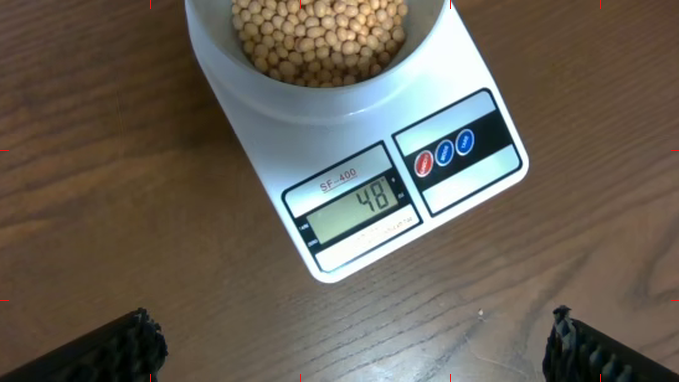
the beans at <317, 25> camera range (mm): 206
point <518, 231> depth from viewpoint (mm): 258
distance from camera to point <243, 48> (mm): 212
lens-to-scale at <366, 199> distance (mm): 238
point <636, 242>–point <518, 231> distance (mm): 84
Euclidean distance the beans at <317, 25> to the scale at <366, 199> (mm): 98
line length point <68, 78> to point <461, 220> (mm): 259
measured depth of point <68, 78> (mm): 253
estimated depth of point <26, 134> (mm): 249
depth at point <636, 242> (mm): 261
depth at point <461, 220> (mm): 257
